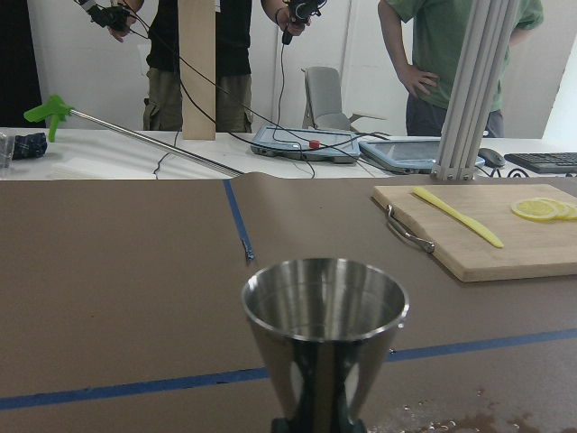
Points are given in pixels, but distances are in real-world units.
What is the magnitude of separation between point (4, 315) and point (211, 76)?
0.942m

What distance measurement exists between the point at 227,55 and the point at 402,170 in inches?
32.87

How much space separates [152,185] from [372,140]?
34.48 inches

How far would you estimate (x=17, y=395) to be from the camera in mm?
272

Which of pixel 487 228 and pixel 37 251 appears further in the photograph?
pixel 487 228

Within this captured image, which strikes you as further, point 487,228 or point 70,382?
point 487,228

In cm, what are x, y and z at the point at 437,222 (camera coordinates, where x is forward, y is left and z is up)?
(53.0, -18.8, -0.4)

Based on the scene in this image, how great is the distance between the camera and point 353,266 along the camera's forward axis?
20.1cm

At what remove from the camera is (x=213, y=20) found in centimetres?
110.1

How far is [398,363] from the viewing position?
1.071ft

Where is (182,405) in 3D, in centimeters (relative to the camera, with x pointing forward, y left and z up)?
(27.6, 7.0, -12.3)

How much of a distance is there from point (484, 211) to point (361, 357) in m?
0.491

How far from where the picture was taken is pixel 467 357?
33.8 cm

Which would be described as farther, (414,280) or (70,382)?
(414,280)

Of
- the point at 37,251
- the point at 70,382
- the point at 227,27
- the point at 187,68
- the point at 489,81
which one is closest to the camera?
the point at 70,382

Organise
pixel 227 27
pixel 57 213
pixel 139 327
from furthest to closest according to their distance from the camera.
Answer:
pixel 227 27
pixel 57 213
pixel 139 327

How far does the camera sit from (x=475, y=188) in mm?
661

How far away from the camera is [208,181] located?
63.8cm

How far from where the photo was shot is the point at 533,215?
22.28 inches

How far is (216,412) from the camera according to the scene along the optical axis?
0.895 ft

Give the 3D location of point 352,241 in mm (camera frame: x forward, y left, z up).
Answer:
(503, -77, -27)

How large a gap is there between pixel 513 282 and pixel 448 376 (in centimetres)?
18.3

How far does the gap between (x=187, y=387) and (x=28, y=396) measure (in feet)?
0.332
